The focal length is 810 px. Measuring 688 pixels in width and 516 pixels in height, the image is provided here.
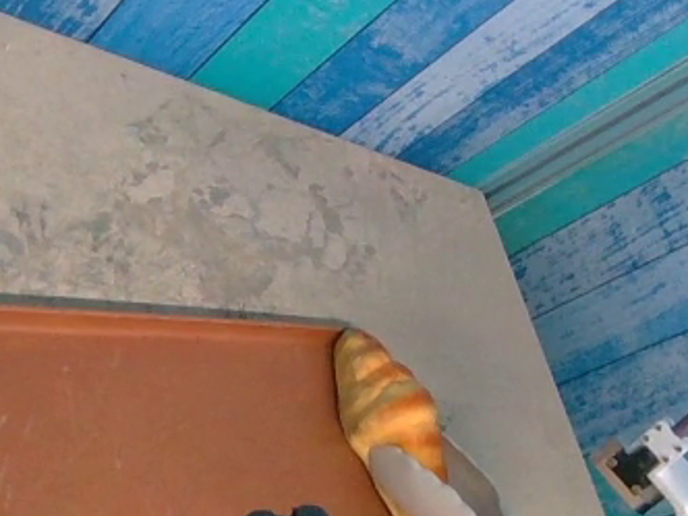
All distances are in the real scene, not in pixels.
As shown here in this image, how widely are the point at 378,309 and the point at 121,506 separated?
31.1 cm

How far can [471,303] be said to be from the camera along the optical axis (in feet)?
2.597

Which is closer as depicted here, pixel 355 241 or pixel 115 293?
pixel 115 293

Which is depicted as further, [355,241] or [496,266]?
[496,266]

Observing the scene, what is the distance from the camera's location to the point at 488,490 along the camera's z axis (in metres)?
0.547

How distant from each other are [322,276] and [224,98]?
161 mm

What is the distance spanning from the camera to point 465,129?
0.853 metres

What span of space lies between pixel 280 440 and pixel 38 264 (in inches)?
7.22

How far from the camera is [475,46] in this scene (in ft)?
2.387

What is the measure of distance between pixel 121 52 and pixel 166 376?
26.6 cm

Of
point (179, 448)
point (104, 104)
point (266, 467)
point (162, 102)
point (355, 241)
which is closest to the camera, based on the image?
point (179, 448)

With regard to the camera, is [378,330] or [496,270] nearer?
[378,330]

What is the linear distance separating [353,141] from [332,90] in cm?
9.2

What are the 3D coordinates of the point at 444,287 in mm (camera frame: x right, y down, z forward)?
(93, 27, 767)

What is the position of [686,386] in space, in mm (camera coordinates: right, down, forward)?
(340, 128, 830)

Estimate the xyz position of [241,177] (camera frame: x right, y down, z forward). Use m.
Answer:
(-0.077, -0.060, 0.605)

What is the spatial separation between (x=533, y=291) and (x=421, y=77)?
0.323 metres

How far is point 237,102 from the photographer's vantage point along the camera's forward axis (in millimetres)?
647

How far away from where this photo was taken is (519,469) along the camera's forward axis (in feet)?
2.346

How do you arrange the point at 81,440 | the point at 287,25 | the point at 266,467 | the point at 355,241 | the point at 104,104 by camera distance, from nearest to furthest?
the point at 81,440 → the point at 266,467 → the point at 104,104 → the point at 287,25 → the point at 355,241

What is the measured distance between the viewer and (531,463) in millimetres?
735

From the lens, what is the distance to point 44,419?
38.4cm

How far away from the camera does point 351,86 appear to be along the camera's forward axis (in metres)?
0.723
